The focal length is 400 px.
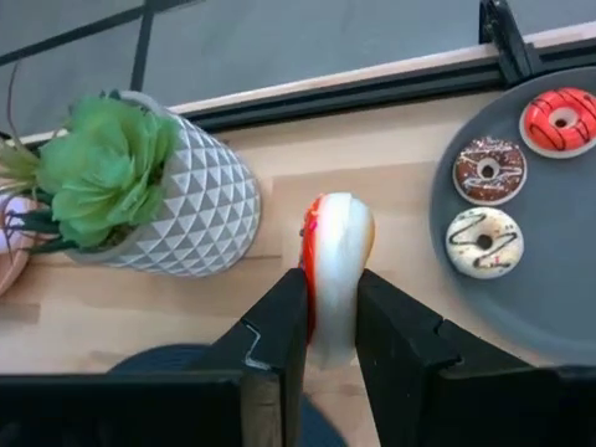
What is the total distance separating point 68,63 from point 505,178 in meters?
2.302

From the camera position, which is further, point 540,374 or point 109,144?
point 109,144

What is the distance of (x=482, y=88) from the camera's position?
0.317 m

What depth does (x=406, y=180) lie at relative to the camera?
32.8cm

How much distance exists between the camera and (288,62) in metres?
1.448

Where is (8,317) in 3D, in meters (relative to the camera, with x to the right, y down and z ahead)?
(-0.359, 0.116, 0.497)

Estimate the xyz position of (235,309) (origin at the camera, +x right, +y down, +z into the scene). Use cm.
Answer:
(-5.7, 7.8, 36.8)

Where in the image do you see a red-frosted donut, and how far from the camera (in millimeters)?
(337,266), 94 millimeters

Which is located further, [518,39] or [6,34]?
[6,34]

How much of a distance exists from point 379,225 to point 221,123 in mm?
188

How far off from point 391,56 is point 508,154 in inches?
44.31

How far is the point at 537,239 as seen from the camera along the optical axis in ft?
0.904

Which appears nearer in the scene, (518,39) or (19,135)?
(518,39)

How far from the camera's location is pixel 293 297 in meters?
0.085

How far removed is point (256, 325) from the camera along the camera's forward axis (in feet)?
0.236

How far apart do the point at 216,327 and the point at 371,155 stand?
208 mm

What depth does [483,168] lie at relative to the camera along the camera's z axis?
28.7cm

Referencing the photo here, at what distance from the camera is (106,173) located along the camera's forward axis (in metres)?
0.253
